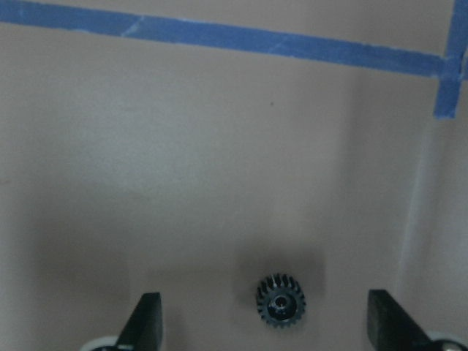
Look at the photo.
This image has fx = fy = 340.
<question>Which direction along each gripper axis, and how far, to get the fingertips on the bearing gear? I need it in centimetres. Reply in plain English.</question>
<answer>0.8 cm to the right, 0.5 cm up and 0.7 cm back to get there.</answer>
